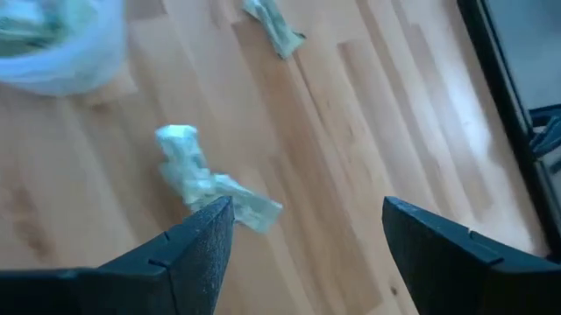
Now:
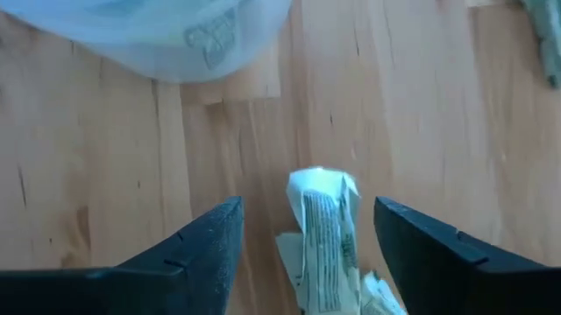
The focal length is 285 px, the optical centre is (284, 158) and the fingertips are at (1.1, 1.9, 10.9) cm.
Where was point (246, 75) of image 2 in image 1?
[111, 83]
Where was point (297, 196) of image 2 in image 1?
[162, 141]
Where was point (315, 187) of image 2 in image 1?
[171, 134]
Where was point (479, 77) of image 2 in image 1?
[246, 61]
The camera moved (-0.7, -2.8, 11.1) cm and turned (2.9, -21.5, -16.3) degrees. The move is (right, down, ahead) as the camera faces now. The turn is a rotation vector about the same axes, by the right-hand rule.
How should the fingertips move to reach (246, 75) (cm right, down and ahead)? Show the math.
Match in image 1: (111, 83)
Lens distortion: small, but the shift is too small to rely on once the turn is undone
Estimated depth ≈ 12.5 cm
Right of the camera = (x - centre x) · depth / focal length = (246 - 284) · 12.5 / 285 = -1.7 cm
Down from the camera = (y - centre y) · depth / focal length = (75 - 158) · 12.5 / 285 = -3.6 cm
Offset = (right, down, depth) - fingertips = (-1.7, -3.6, 12.5) - (1.1, 1.9, 10.9) = (-2.8, -5.5, 1.6) cm
Between the fingers? no
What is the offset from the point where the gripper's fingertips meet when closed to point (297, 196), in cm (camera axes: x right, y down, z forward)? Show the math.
Match in image 1: (162, 141)
Lens distortion: small
Without the rotation = (162, 141) rotated by (-2.9, 21.5, 16.3) degrees = (281, 140)
Shift in y = 140 - 196 = -56 px
Pixels from centre = 140 - 158 = -18 px
Depth = (focal length · move down - pixels from centre · move ahead) / shift = (285 · (-2.8) - (-18) · 11.1) / (-56) = (-798 - (-199.8)) / (-56) = -598.2 / (-56) = 10.7 cm
Right of the camera = (x - centre x) · depth / focal length = (297 - 284) · 10.7 / 285 = 0.5 cm
Down from the camera = (y - centre y) · depth / focal length = (196 - 158) · 10.7 / 285 = 1.4 cm
Offset = (right, down, depth) - fingertips = (0.5, 1.4, 10.7) - (1.1, 1.9, 10.9) = (-0.6, -0.5, -0.2) cm
Between the fingers? yes
